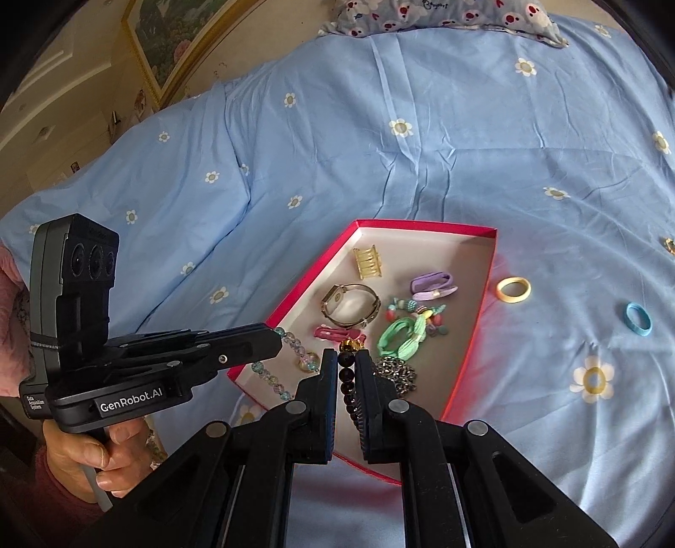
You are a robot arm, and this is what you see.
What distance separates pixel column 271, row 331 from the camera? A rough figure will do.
About 16 cm
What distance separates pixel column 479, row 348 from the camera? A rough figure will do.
About 20 cm
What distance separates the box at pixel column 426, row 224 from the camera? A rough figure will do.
About 32 cm
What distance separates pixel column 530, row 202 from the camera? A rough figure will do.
About 30 cm
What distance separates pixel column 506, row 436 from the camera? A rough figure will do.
About 13 cm
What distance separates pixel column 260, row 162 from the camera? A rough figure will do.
About 71 cm
